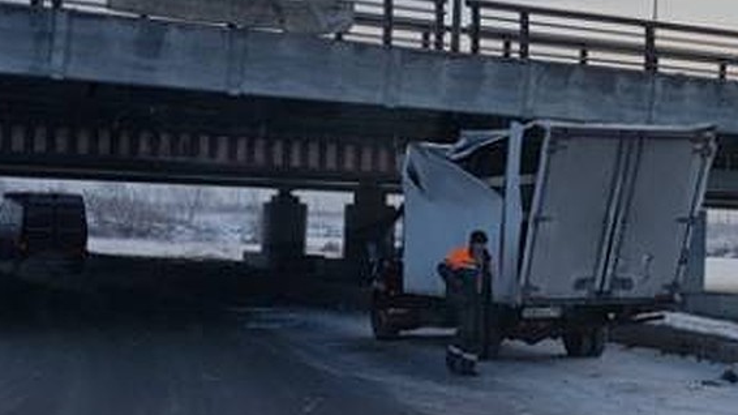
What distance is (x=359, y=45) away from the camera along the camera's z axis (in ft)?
87.1

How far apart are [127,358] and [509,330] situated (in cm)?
512

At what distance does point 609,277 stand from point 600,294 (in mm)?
261

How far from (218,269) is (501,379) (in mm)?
31324

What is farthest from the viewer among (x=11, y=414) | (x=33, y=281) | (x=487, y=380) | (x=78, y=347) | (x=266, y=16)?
(x=33, y=281)

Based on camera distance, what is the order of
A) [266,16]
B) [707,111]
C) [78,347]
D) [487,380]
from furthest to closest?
[707,111], [266,16], [78,347], [487,380]

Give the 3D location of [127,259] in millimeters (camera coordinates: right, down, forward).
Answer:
(-9307, 1998, 55536)

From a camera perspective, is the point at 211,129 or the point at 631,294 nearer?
the point at 631,294

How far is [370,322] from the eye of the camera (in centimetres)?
2494

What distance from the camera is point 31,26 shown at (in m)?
24.0

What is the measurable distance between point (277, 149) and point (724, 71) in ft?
35.6

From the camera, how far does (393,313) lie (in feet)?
70.9

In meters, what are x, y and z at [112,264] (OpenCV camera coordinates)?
(-8.86, 1.98, 49.97)

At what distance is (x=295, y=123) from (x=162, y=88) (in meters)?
7.47

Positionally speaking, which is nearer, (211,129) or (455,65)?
(455,65)

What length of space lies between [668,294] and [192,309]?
12.1 metres

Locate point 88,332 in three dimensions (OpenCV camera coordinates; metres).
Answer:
(-4.50, 2.01, 23.15)

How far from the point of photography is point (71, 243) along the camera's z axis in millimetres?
44516

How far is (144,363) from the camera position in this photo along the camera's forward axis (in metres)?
18.4

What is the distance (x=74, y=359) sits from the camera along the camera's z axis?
61.8 ft

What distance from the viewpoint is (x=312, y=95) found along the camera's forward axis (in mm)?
26339

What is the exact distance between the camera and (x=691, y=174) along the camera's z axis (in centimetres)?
1898
